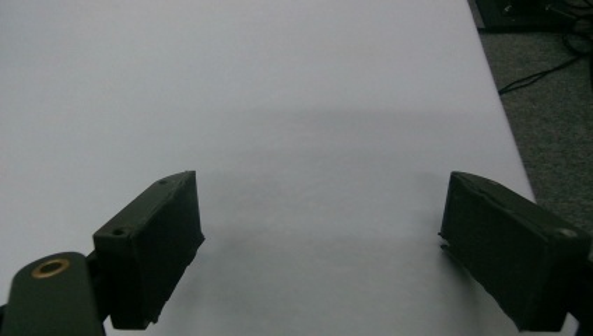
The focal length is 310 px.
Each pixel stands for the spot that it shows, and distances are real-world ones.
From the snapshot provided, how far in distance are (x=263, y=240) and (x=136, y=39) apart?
0.157 meters

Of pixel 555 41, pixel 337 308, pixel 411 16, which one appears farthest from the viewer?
pixel 555 41

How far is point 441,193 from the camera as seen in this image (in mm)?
138

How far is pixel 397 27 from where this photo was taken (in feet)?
0.612

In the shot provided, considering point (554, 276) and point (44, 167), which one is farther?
point (44, 167)

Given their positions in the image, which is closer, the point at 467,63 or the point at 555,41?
the point at 467,63

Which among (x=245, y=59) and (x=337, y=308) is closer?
(x=337, y=308)

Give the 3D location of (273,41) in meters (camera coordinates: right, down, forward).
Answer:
(-0.014, -0.078, 0.187)

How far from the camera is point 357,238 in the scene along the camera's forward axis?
0.131 metres

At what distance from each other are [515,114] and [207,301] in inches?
42.28

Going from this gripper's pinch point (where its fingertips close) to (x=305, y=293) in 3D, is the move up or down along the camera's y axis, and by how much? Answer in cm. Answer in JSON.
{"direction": "down", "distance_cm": 4.4}

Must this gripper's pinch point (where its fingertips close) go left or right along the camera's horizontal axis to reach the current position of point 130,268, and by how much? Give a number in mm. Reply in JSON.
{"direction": "left", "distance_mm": 44}

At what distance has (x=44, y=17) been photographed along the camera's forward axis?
0.214 metres

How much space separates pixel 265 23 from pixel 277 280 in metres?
0.156

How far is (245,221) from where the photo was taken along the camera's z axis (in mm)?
138

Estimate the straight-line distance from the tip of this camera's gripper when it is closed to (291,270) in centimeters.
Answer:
4.1

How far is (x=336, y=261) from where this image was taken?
0.128m

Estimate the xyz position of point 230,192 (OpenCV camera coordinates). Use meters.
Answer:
(-0.031, 0.012, 0.145)

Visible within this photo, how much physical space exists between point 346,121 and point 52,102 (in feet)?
0.564

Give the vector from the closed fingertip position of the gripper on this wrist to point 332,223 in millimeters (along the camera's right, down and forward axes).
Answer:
(7, 18, 23)

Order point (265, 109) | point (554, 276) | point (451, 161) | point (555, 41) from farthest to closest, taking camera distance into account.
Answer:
point (555, 41) → point (265, 109) → point (451, 161) → point (554, 276)

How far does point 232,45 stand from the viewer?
186mm

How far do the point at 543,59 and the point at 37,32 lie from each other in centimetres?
129.4

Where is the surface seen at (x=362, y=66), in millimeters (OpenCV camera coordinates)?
(38, -58, 174)

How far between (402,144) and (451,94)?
0.043m

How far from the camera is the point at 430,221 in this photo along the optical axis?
0.132 m

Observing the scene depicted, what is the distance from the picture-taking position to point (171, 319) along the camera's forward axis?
0.120 metres
